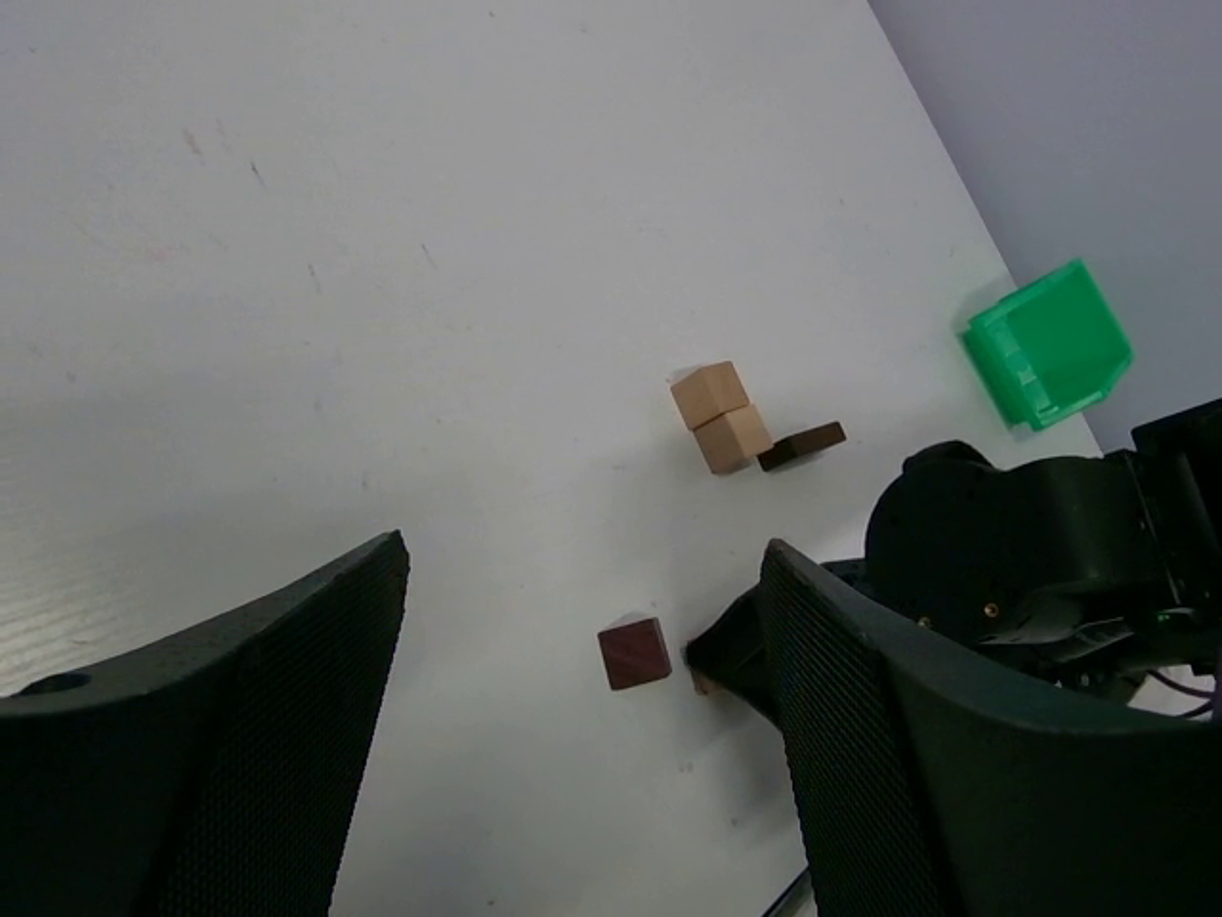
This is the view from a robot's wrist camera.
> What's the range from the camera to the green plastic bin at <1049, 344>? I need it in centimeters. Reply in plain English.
The camera is separated from the green plastic bin at <1049, 344> by 78.7 centimeters.
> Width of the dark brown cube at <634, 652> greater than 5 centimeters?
No
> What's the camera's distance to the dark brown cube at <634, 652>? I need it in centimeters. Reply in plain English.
The distance between the lens and the dark brown cube at <634, 652> is 37.7 centimeters.
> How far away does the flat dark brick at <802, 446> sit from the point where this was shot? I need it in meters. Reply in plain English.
The distance from the camera to the flat dark brick at <802, 446> is 0.476 meters.
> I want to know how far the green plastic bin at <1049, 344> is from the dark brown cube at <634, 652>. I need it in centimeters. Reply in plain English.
Taking depth into account, the green plastic bin at <1049, 344> and the dark brown cube at <634, 652> are 65.1 centimeters apart.
